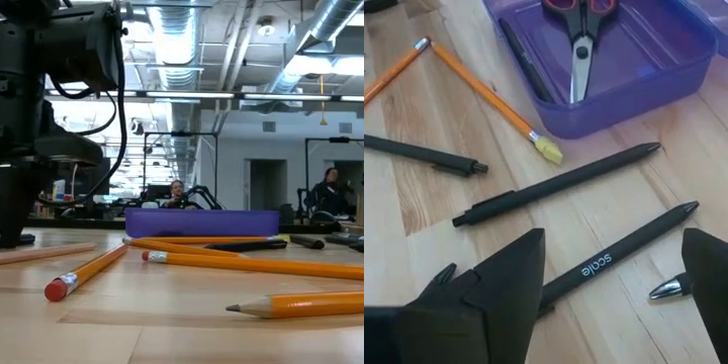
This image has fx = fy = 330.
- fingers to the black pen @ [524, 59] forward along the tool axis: 20.4 cm.
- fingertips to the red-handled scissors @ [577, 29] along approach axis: 22.8 cm.
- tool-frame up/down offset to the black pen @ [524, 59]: Up: 5.8 cm.
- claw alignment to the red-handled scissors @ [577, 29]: Left: 1.9 cm, up: 8.2 cm.
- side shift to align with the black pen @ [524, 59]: Left: 6.3 cm.
